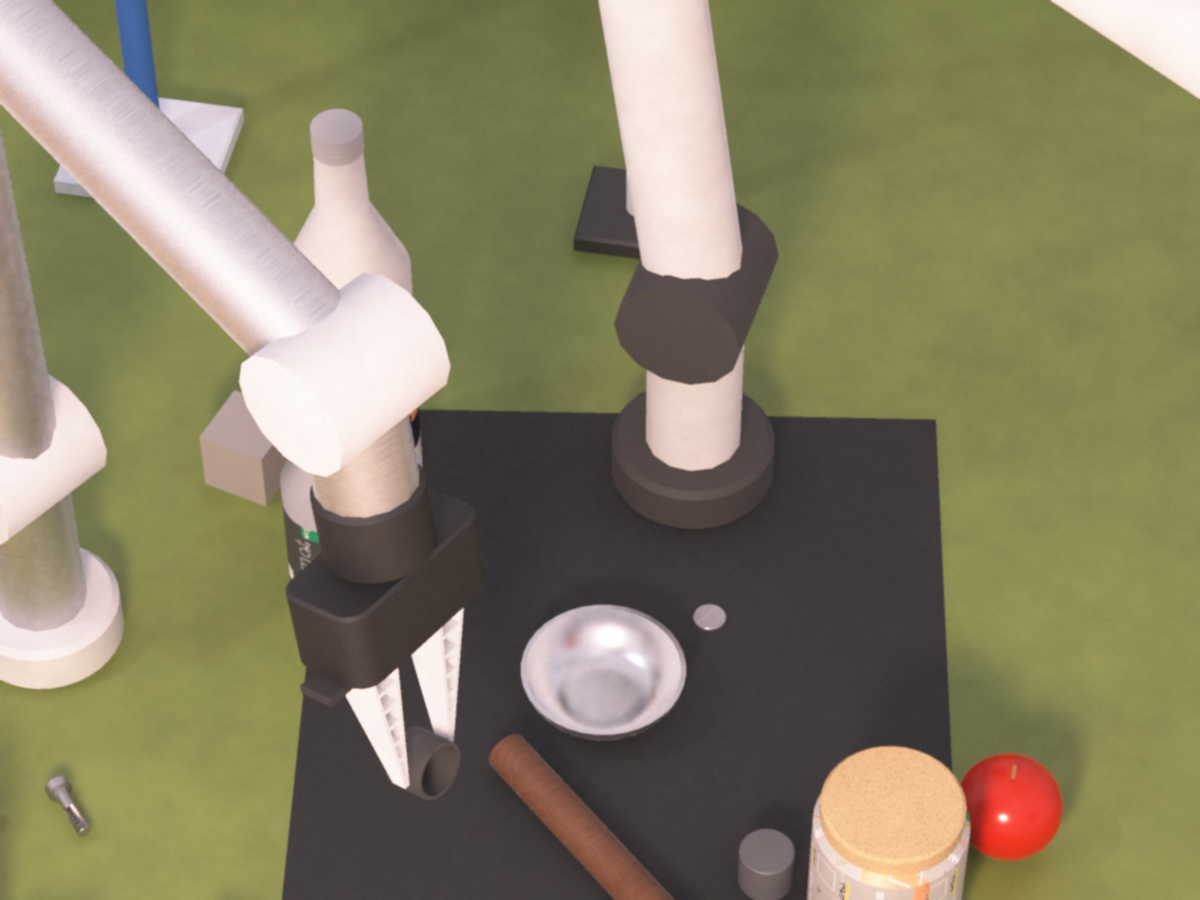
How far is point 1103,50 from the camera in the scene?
255.0 centimetres

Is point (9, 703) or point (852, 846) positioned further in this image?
point (9, 703)

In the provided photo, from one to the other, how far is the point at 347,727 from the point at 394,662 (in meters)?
0.319

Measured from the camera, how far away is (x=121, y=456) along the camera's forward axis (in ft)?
7.525

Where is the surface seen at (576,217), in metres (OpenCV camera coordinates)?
(-0.016, -0.158, 2.438)

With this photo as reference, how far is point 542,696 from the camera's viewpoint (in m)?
2.148

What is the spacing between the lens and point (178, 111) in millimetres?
2487

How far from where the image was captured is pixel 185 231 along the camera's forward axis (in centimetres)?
175.1

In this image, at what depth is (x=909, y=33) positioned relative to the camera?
256.2 cm

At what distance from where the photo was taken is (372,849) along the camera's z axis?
208.8 centimetres

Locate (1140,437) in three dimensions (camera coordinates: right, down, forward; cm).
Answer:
(34.7, -0.8, 230.3)

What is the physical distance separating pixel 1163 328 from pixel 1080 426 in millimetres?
107

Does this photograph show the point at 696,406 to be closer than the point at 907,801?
No

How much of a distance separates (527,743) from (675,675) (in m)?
0.101

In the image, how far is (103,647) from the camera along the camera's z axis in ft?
7.105

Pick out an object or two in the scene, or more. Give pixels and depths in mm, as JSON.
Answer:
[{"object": "cube", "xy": [240, 454], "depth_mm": 2238}, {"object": "cap", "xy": [429, 762], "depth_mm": 1953}]

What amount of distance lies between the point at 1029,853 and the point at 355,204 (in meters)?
0.540

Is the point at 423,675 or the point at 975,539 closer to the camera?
the point at 423,675
